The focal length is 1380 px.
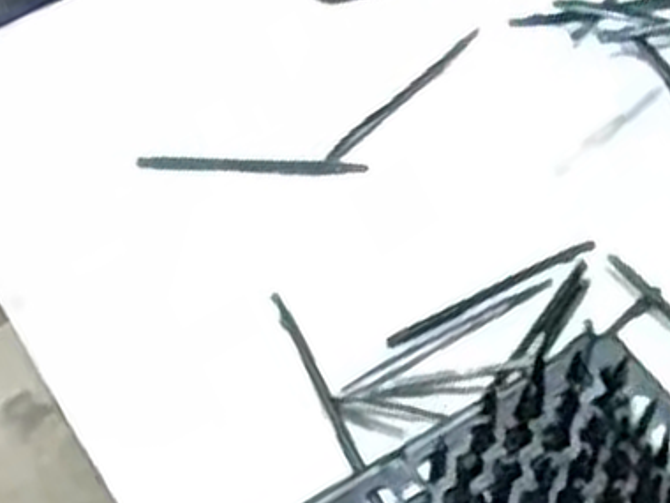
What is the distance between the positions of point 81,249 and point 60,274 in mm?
13

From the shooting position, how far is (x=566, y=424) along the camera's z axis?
0.38m

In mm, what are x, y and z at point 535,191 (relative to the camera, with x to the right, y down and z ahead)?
(78, -24, 538)

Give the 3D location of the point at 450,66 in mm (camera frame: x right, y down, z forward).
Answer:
(48, -77, 576)

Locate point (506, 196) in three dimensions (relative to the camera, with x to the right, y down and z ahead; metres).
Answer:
(0.067, -0.021, 0.536)

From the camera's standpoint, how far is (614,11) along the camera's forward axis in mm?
588

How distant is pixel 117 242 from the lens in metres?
0.54

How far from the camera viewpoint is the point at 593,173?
54.1 centimetres

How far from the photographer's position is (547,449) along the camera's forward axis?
0.38 metres

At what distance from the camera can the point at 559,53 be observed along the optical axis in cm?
57.8

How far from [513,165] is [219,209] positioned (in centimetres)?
11.7

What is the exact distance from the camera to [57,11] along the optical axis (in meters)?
0.60

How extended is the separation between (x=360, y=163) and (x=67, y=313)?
0.416ft

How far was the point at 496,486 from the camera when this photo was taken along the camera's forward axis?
0.38 meters

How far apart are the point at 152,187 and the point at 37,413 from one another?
0.70 meters

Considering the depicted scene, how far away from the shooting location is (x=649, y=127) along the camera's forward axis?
55.2 cm
